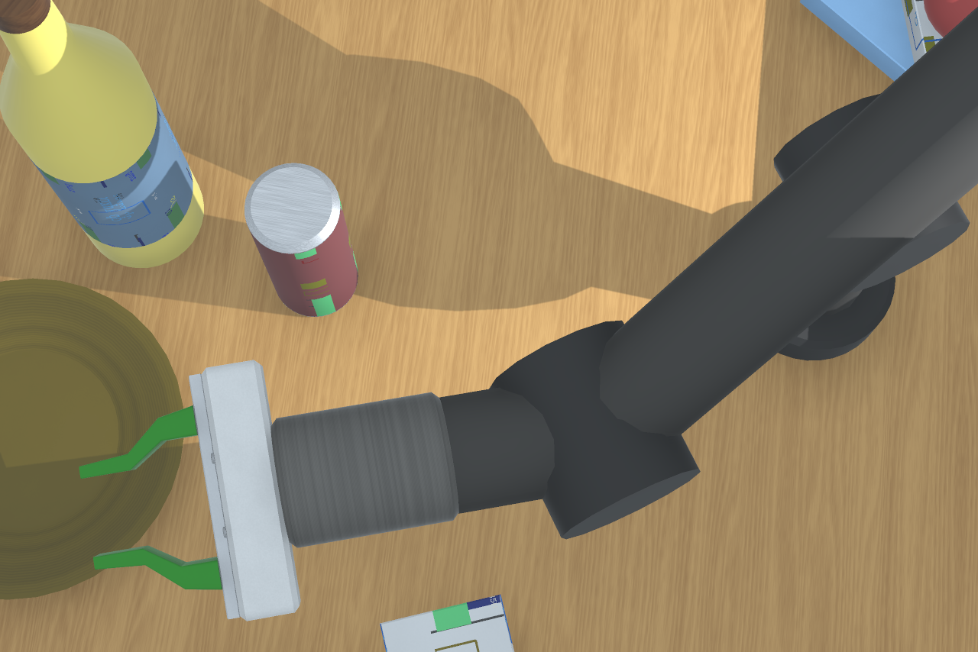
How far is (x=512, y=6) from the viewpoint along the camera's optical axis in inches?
41.69

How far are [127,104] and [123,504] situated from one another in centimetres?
25.8

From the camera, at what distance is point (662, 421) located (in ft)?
2.36

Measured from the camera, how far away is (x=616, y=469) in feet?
2.34

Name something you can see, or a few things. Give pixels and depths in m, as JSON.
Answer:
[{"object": "can", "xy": [302, 238], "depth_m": 0.873}]

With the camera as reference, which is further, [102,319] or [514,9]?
[514,9]

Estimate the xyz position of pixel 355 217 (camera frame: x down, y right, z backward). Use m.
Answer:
(-0.069, -0.085, -1.019)

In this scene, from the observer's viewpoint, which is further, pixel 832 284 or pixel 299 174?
pixel 299 174

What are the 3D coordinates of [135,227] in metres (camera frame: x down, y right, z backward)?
(-0.058, -0.208, -0.940)

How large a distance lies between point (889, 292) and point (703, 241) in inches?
4.76

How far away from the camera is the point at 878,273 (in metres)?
0.84

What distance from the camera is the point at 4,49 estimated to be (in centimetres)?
105.0

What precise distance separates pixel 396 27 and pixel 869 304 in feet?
1.17

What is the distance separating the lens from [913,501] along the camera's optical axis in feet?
3.18

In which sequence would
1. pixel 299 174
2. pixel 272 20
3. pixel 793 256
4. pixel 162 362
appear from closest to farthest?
pixel 793 256, pixel 299 174, pixel 162 362, pixel 272 20

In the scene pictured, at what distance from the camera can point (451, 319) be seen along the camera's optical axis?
100.0cm

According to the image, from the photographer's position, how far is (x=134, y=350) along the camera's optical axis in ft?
3.22

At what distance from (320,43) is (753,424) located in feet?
1.23
